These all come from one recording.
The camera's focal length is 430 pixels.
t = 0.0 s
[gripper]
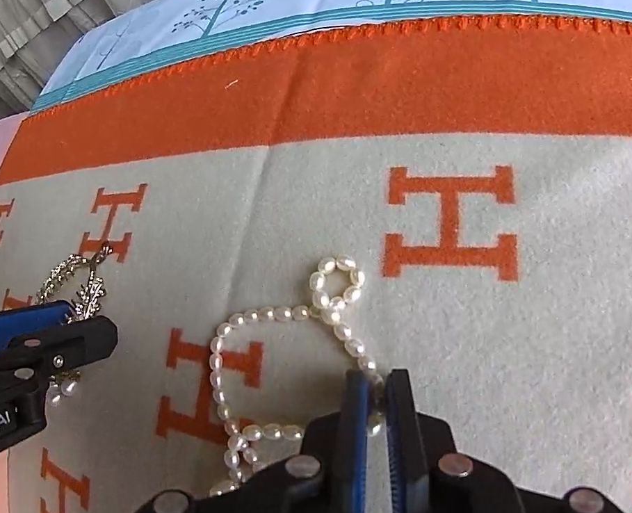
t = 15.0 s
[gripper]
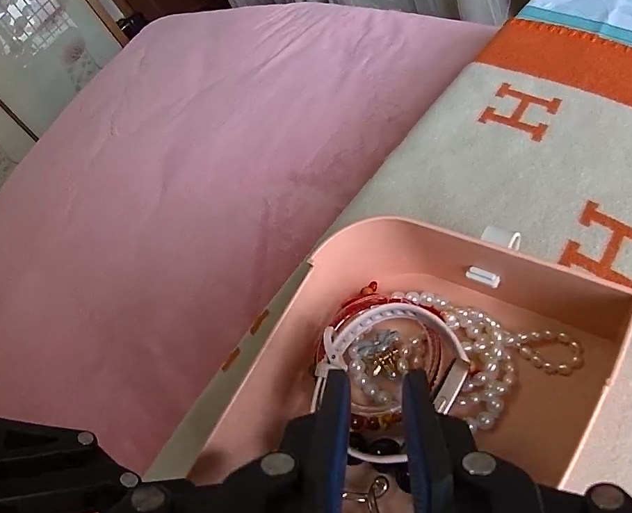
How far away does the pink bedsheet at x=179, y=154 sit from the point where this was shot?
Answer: About 67.3 centimetres.
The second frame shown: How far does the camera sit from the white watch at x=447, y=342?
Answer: About 15.9 centimetres.
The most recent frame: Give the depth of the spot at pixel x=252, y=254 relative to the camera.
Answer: About 46.6 centimetres.
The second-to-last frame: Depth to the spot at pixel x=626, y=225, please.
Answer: About 11.5 centimetres.
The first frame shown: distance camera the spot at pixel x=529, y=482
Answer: About 9.9 centimetres.
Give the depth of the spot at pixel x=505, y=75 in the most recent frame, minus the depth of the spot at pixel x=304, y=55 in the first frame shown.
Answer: 5.9 centimetres.
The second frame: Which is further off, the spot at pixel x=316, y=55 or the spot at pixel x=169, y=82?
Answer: The spot at pixel x=169, y=82.
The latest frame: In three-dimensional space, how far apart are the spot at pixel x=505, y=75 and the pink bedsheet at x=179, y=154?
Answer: About 54.8 centimetres.
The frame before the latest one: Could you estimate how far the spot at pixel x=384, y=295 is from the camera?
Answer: About 13.9 centimetres.
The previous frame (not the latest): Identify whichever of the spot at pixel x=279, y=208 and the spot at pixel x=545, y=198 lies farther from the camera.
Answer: The spot at pixel x=279, y=208.
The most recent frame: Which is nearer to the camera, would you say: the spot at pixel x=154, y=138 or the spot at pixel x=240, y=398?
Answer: The spot at pixel x=240, y=398.
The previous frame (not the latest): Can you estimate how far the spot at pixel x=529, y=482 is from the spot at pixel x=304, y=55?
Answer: About 21.1 centimetres.
